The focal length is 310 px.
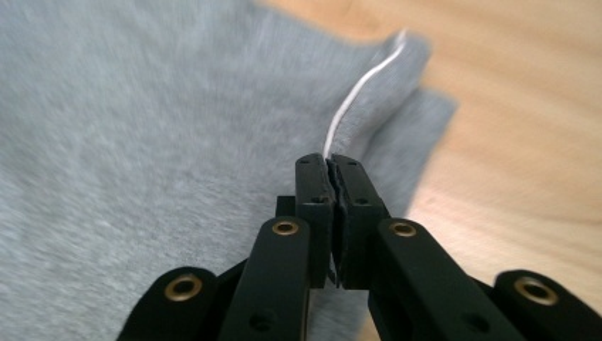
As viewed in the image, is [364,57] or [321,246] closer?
[321,246]

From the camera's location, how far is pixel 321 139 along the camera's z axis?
13.1cm

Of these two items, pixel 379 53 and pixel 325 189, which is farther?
pixel 379 53

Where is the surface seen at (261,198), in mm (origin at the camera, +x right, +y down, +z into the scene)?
(-14, 10, 116)

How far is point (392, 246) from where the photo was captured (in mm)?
67

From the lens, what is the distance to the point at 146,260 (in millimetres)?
118

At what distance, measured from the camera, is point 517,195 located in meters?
0.133

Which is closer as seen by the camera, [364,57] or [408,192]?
[408,192]

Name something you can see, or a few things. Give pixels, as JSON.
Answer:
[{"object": "white cord", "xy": [355, 91]}]

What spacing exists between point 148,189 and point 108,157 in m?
0.026

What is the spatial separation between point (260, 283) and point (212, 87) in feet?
0.389

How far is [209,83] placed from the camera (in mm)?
152

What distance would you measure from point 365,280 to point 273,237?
2.9 cm

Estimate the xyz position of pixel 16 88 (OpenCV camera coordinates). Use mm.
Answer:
(-140, -40, 151)

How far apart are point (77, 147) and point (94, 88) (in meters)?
0.032

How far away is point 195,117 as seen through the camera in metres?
0.146

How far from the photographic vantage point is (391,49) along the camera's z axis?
150 millimetres

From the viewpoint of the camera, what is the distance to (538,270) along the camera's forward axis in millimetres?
122
